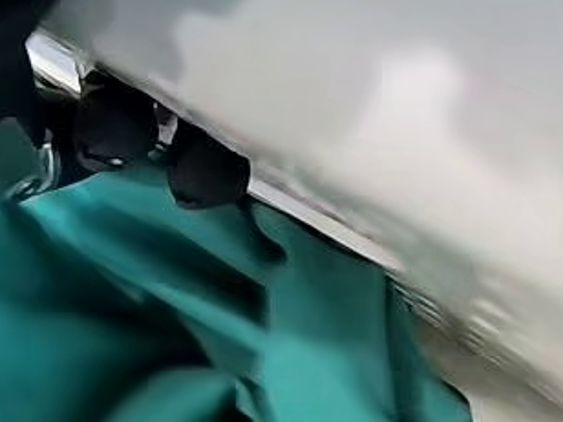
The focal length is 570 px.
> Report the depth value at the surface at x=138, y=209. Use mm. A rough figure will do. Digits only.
113
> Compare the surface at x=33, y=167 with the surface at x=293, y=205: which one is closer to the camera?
surface at x=33, y=167
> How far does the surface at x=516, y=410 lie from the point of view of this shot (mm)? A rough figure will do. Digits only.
149
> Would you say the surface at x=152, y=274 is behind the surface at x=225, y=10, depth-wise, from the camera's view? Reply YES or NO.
YES
